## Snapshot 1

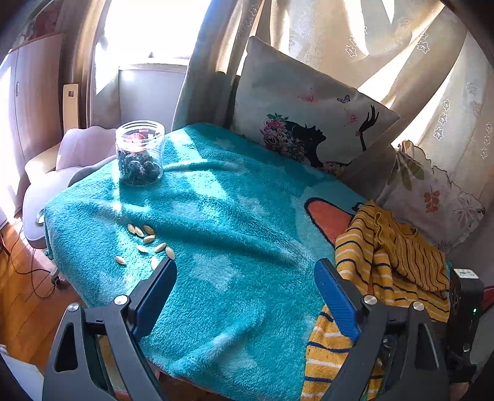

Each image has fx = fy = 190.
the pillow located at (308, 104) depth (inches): 13.4
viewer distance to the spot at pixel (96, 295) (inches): 5.5
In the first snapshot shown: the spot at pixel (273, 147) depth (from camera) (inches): 18.4
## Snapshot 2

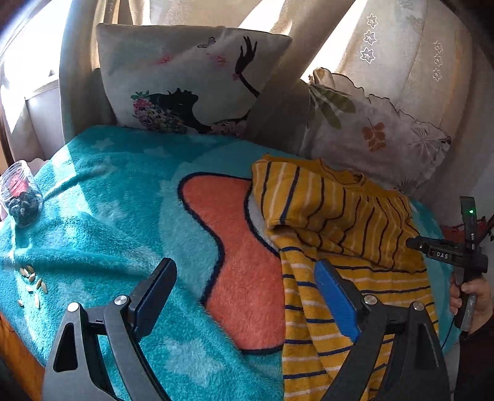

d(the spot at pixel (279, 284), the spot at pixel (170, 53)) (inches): 14.8
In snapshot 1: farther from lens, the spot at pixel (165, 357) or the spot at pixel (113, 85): spot at pixel (113, 85)
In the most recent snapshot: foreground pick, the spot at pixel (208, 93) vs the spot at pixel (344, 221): spot at pixel (344, 221)
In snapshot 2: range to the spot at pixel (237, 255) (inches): 8.8
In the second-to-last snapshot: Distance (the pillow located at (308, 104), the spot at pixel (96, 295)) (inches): 18.4
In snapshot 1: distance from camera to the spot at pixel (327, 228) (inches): 12.6
